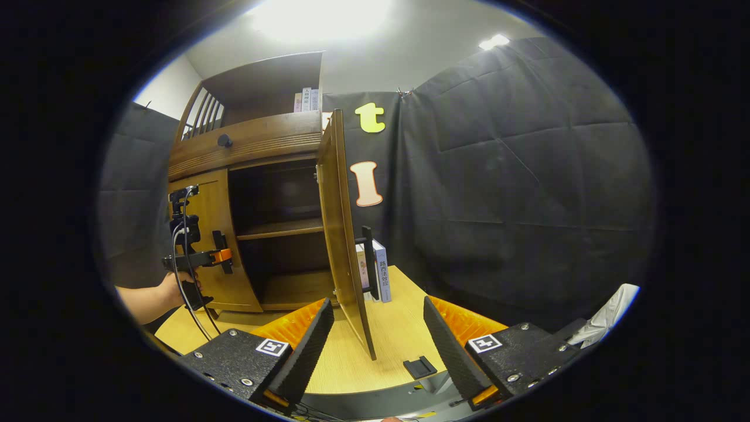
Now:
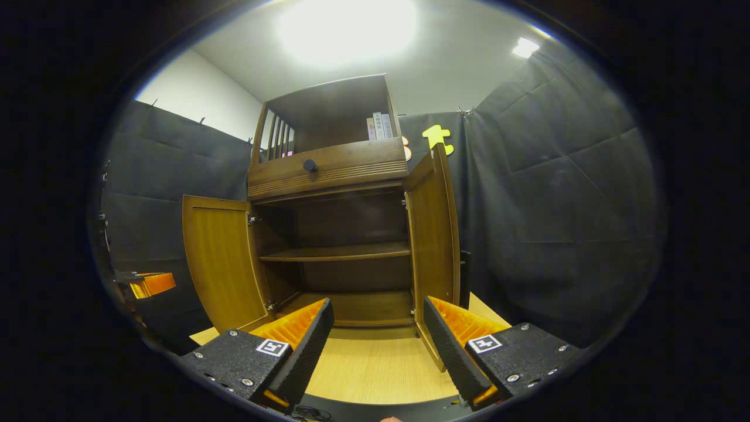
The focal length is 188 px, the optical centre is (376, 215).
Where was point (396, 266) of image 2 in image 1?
[315, 244]
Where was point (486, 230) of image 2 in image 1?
[412, 207]
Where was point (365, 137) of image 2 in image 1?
[289, 111]
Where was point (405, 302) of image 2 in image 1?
[327, 282]
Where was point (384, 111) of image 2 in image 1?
[315, 86]
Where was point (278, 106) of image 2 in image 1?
[211, 83]
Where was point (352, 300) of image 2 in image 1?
[278, 282]
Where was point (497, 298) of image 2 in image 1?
[427, 276]
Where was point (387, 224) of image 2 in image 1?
[306, 199]
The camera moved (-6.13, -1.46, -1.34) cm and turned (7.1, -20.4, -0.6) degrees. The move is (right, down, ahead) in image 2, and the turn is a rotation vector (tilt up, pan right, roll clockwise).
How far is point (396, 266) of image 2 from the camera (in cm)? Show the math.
In image 1: (315, 244)
Lens distortion: too large to triangulate
Estimated depth ≈ 89.1 cm
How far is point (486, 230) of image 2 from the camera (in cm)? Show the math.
In image 1: (412, 207)
Lens distortion: too large to triangulate
Estimated depth ≈ 92.4 cm
